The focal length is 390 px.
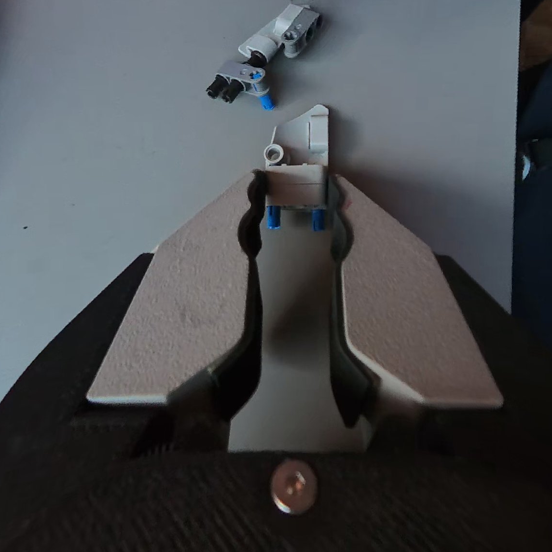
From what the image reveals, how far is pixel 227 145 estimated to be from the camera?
5.91 inches

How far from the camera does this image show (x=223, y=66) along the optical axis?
0.470 ft

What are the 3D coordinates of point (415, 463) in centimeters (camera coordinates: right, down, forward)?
(1.9, 2.4, 5.6)

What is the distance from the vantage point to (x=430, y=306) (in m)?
0.08

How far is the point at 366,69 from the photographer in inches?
6.25

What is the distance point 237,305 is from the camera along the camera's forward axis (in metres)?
0.08

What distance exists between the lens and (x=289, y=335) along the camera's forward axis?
15.1cm

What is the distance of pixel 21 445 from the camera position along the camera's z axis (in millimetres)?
65

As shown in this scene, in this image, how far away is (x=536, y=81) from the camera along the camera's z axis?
23.8cm

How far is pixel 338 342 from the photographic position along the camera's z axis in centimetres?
7.7

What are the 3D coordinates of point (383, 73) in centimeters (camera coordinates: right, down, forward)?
(4.9, -9.2, 16.0)
